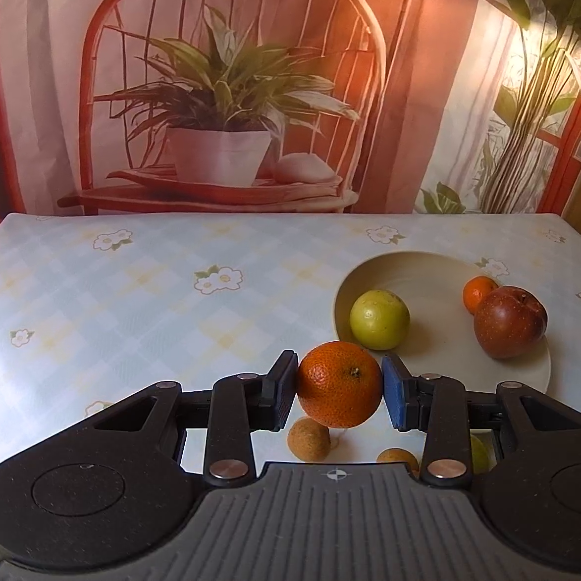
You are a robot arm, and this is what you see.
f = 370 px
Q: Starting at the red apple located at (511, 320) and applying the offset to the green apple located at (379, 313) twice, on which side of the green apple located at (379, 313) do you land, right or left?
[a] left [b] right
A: [a]
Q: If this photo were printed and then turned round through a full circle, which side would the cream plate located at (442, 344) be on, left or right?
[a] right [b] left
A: [a]
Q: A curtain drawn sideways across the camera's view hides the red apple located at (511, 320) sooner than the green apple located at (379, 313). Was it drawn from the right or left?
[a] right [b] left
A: [a]
